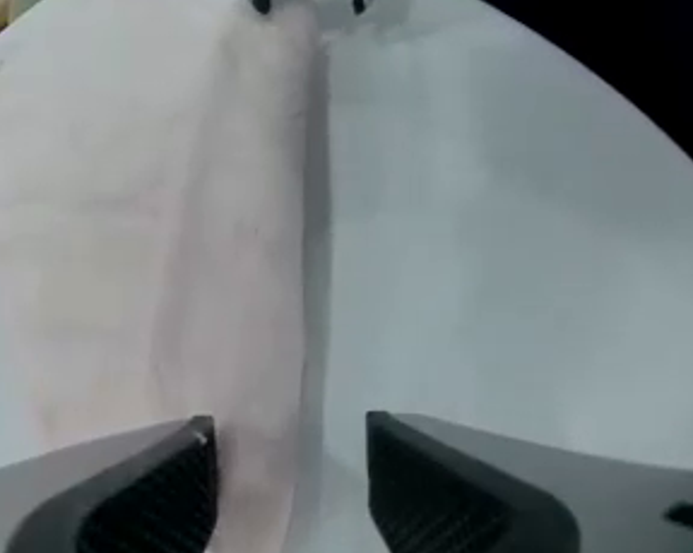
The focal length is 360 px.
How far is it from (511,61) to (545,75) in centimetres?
2.0

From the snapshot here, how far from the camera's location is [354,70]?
187mm

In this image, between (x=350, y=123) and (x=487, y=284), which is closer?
(x=487, y=284)

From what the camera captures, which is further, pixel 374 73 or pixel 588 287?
pixel 374 73

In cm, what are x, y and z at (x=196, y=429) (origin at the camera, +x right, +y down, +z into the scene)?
(-3.7, 3.9, 8.3)

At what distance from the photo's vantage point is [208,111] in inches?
7.17

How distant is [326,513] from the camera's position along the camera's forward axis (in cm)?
11.3

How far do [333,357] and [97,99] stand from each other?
26.5cm

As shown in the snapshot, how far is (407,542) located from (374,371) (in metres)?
0.059

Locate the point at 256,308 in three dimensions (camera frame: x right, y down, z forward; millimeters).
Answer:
(-35, 13, 139)

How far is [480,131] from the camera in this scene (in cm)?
16.1

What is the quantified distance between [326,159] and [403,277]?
69 mm

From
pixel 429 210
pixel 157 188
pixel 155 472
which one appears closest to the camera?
pixel 155 472

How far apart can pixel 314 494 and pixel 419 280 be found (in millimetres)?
86

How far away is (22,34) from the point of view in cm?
35.2

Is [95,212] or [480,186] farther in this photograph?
[95,212]

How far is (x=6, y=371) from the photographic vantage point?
0.146m

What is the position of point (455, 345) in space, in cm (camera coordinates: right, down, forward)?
(3.9, 2.4, 12.9)

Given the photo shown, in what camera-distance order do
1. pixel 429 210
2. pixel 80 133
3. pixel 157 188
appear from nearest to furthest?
pixel 429 210 < pixel 157 188 < pixel 80 133

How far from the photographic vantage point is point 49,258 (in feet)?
0.556

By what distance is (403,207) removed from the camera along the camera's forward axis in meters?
0.152

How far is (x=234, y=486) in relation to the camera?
111 millimetres

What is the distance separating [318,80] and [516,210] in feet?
0.417
